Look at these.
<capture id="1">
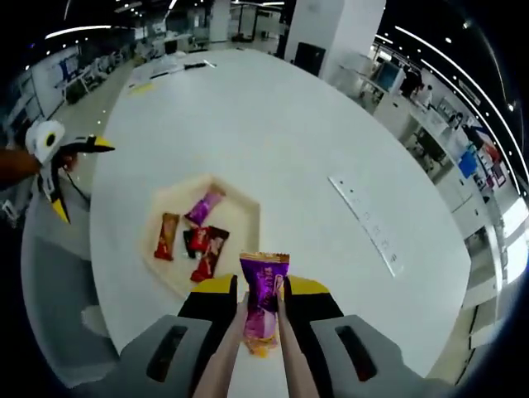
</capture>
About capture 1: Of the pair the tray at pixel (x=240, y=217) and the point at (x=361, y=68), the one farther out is the point at (x=361, y=68).
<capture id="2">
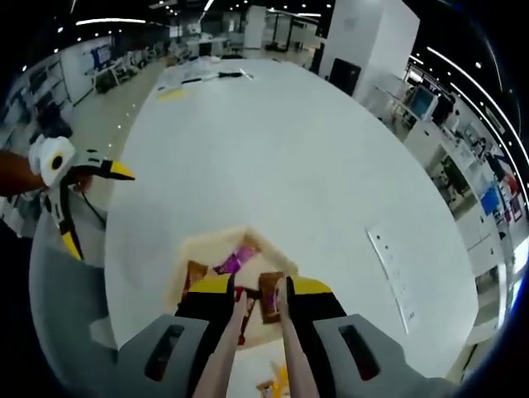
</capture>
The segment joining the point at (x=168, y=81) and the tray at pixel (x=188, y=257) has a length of 1.066m.
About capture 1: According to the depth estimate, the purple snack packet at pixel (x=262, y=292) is 0.102m from the camera.
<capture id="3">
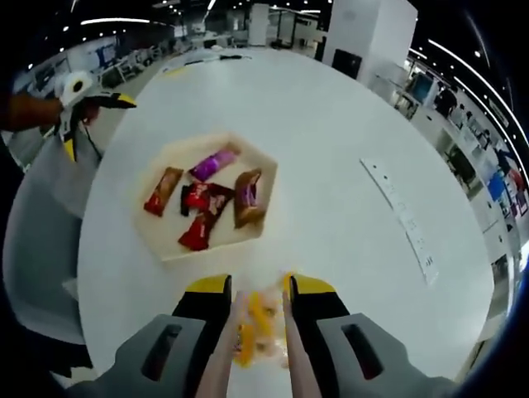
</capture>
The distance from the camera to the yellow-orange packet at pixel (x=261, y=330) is 0.145m.
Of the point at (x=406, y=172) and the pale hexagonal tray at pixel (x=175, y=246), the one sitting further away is the point at (x=406, y=172).
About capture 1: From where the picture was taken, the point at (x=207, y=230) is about 0.278m away.
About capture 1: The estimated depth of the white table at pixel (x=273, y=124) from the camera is 0.500m.
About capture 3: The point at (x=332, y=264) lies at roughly 0.204m from the camera.
